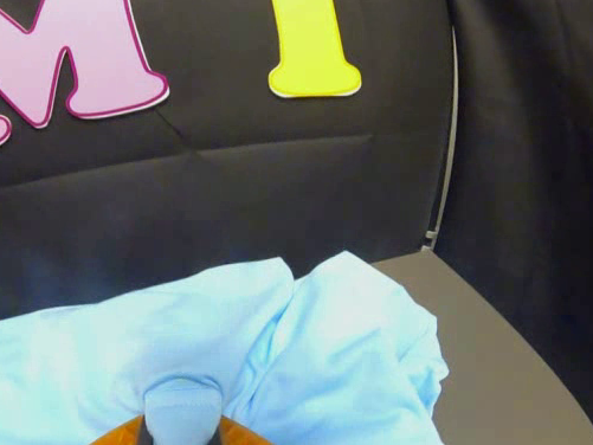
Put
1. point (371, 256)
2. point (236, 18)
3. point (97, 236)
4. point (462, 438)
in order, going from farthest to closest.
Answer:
point (371, 256) → point (97, 236) → point (236, 18) → point (462, 438)

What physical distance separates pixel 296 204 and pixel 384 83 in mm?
276

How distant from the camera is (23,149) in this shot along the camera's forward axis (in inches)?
17.25

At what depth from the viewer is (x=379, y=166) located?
0.657 meters

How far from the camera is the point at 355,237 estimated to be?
708 mm

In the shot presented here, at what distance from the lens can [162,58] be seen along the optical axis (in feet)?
1.529

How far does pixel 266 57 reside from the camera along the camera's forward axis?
1.689 ft

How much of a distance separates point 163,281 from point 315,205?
290 mm

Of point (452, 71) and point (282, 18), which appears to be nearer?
point (282, 18)

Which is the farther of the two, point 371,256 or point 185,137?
point 371,256

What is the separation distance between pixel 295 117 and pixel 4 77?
1.402 ft

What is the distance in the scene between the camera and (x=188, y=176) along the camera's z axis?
54.9 centimetres

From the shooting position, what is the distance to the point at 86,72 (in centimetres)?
43.5

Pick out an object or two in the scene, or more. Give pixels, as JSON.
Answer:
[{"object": "smooth grey table", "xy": [528, 416]}, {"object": "pale blue shirt", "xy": [340, 378]}]

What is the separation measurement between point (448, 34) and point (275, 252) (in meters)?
0.565

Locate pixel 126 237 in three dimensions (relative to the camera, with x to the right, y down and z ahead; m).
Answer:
(-0.258, 0.023, 0.550)

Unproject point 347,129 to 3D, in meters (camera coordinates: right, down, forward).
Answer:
(0.088, -0.169, 0.606)

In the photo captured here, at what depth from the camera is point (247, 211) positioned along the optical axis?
606 mm
